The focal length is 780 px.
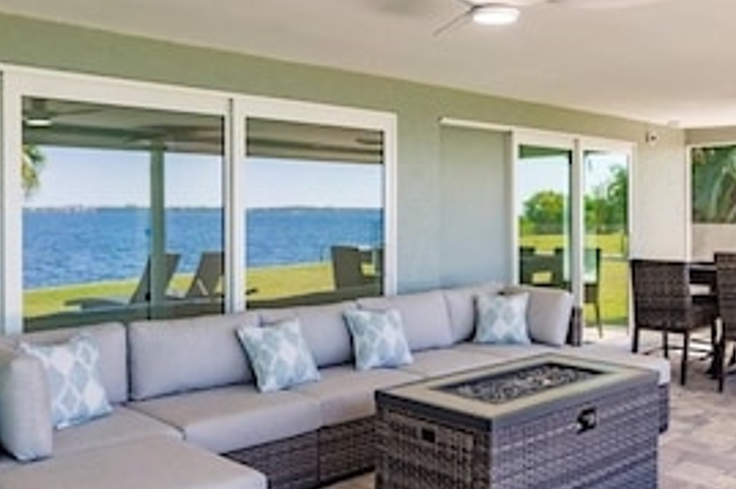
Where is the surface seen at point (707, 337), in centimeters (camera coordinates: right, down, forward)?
(362, 98, 797)

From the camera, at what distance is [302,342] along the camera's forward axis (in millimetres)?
4530

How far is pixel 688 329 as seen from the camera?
6.26 meters

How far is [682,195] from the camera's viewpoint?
9.29 metres

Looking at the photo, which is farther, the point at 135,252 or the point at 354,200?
the point at 354,200

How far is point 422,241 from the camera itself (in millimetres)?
6118

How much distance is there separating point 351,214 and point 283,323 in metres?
1.40

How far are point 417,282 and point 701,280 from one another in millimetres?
2676

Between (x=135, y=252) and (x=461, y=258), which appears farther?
(x=461, y=258)

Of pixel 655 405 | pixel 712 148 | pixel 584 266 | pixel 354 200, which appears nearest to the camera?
pixel 655 405

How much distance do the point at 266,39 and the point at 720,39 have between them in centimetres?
269

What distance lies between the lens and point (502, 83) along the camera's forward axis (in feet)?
20.0

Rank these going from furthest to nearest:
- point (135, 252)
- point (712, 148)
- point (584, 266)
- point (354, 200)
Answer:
point (712, 148) → point (584, 266) → point (354, 200) → point (135, 252)

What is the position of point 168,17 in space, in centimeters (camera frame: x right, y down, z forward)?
(-102, -120, 420)

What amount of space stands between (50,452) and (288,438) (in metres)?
1.14

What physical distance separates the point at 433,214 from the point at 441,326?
1064 mm

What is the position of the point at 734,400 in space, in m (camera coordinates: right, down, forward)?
(2.87, 1.21, 5.84)

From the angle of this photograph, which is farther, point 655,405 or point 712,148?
point 712,148

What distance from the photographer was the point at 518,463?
3.15 metres

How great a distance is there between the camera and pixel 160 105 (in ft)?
15.6

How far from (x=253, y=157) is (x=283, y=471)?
81.4 inches

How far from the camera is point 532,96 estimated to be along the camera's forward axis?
6768mm

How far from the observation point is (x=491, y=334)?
5568 mm
